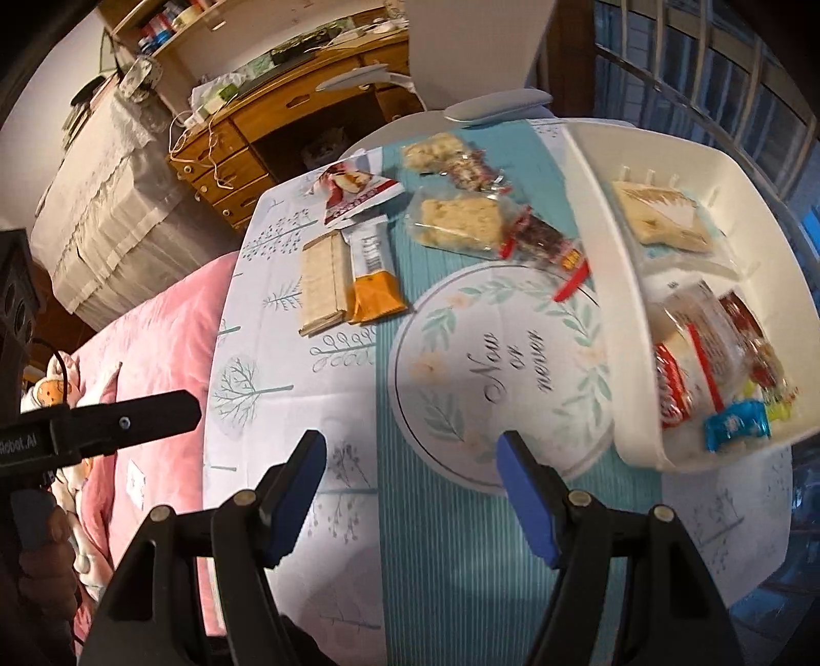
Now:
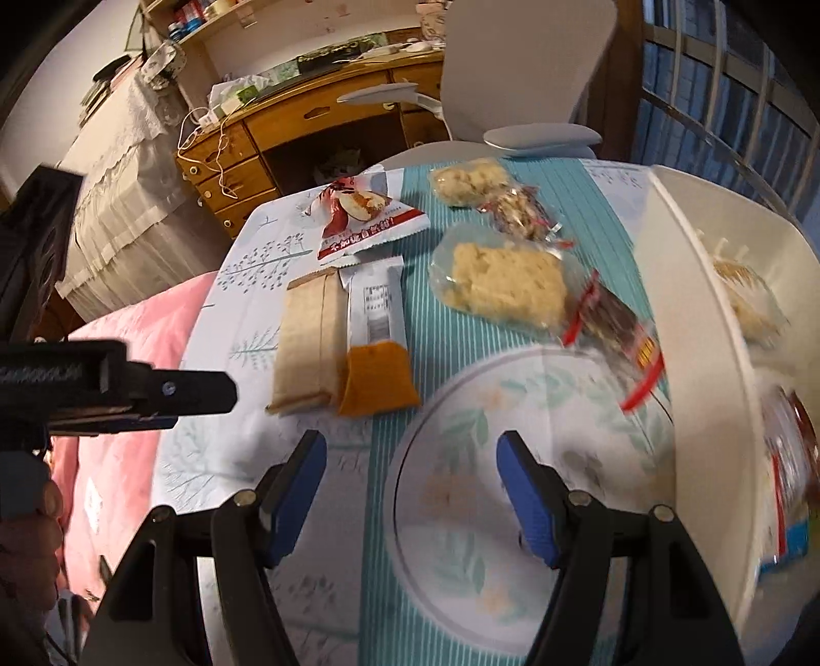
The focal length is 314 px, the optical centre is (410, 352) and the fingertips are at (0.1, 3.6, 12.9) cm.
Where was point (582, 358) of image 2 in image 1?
[521, 267]
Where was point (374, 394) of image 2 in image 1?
[375, 306]
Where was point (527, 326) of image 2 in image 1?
[477, 250]
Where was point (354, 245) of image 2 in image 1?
[350, 211]
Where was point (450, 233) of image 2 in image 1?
[417, 194]
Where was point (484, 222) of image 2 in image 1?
[445, 181]
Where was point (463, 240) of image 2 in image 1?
[427, 197]
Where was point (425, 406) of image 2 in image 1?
[411, 309]
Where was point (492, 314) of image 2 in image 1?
[452, 246]
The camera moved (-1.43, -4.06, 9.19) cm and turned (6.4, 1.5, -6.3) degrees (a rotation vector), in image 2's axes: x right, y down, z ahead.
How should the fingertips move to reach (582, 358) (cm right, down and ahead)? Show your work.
Match in image 1: (521, 267)
Lens distortion: too large to triangulate
Estimated depth ≈ 19.2 cm
Right of the camera ≈ 11.8 cm
Down from the camera ≈ 0.4 cm
From the fingertips = (right, down, depth) − fingertips = (11.8, 0.4, 19.2) − (0.1, 3.6, 12.9) = (11.7, -3.2, 6.3) cm
If I closed now, would that point be between the fingertips? no
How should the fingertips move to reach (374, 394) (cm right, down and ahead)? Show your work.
Match in image 1: (375, 306)
Lens distortion: small
Corrected for the turn = (375, 306) rotated by (-6.4, -1.5, 6.3) degrees = (370, 337)
Disparity in y = 337 − 394 = -57 px
Pixels from centre = 337 − 352 = -15 px
Depth = (focal length × move down − pixels from centre × move ahead) ÷ disparity = (314 × (-4.06) − (-15) × 9.19) ÷ (-57) = (-1274.84 − (-137.85)) ÷ (-57) = -1136.99 ÷ (-57) = 19.9 cm
Right of the camera = (x − centre x) × depth ÷ focal length = (374 − 410) × 19.9 ÷ 314 = -2.3 cm
Down from the camera = (y − centre y) × depth ÷ focal length = (394 − 352) × 19.9 ÷ 314 = 2.7 cm
From the fingertips = (right, down, depth) − fingertips = (-2.3, 2.7, 19.9) − (0.1, 3.6, 12.9) = (-2.4, -0.9, 7.0) cm
If I closed now, would that point be between the fingertips? no
